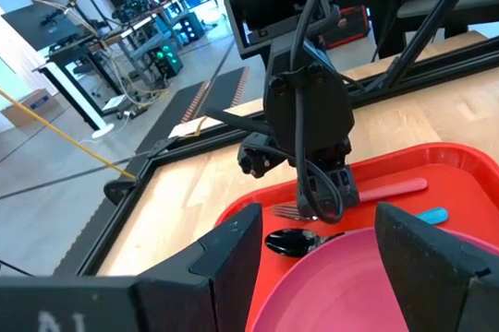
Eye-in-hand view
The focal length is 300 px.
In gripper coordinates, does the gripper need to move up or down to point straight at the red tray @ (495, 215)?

down

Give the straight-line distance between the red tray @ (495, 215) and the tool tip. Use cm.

28

